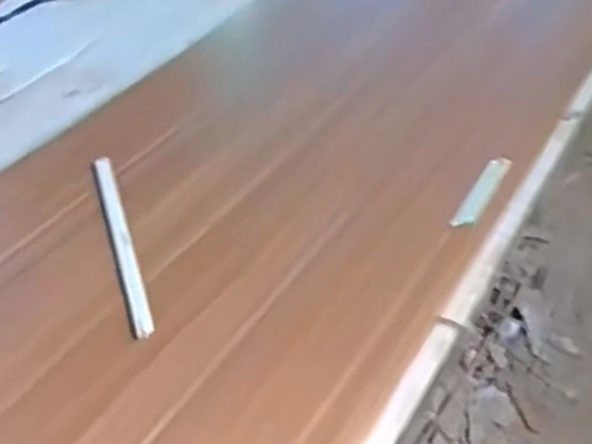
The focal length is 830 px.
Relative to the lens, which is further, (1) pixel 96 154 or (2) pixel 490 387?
(2) pixel 490 387

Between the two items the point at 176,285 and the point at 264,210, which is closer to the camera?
the point at 176,285

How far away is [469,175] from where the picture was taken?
3.805ft

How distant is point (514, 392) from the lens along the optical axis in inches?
87.63

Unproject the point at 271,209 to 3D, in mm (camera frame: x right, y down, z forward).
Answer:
(-33, -18, 1128)

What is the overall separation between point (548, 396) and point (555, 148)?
3.308ft

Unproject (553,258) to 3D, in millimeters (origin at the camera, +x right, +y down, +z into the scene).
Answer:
(848, 120, 2775)

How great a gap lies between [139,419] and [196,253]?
0.897ft

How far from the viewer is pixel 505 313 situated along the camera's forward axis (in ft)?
7.944

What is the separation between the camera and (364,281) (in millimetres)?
973

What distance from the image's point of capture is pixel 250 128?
1318 mm

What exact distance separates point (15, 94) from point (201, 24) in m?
0.617

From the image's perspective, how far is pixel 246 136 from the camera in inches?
51.07

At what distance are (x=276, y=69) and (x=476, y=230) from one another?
610mm

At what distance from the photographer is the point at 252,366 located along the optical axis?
0.868 metres

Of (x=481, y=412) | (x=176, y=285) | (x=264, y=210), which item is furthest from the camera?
(x=481, y=412)

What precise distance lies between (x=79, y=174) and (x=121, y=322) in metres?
0.340

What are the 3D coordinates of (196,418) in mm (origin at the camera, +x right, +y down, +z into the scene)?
(-97, 193, 814)

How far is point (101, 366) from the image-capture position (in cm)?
86.7

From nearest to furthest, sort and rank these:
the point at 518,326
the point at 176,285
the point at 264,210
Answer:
the point at 176,285, the point at 264,210, the point at 518,326

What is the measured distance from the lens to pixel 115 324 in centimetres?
91.7

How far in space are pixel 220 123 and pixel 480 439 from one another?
4.001 feet
